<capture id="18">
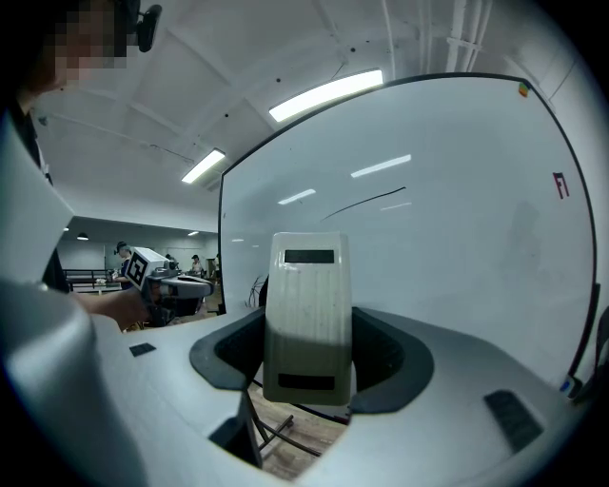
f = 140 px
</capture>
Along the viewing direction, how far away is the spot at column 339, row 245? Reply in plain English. Maybe 9.1 cm.
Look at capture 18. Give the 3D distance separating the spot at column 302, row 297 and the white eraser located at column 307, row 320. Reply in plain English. roughly 1.4 cm
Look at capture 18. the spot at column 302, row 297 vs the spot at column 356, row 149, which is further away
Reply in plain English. The spot at column 356, row 149 is the more distant one.
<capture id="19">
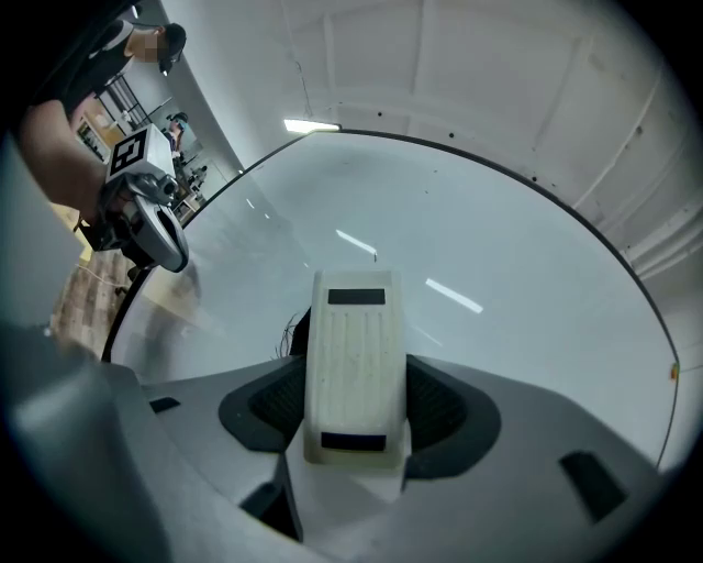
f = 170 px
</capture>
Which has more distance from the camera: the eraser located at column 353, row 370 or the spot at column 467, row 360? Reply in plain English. It would be the spot at column 467, row 360.
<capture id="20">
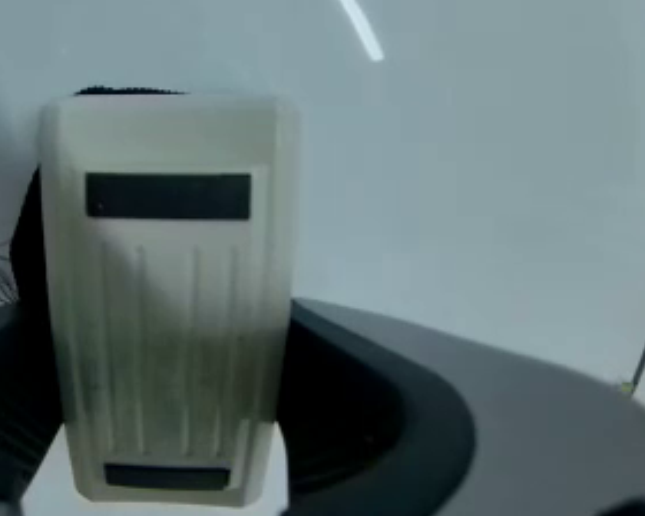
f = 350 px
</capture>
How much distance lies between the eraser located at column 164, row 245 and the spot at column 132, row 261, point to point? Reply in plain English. Around 0.8 cm.
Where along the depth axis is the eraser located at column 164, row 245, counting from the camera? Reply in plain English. Around 7.0 cm.
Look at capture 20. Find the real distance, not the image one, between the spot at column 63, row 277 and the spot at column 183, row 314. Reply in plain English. roughly 2.8 cm
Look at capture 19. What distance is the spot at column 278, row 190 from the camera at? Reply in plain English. It's 23.3 cm away.
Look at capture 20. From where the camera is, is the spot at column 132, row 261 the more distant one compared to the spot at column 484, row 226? No.
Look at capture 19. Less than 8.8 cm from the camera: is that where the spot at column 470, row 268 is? No.
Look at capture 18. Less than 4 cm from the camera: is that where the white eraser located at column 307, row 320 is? No.
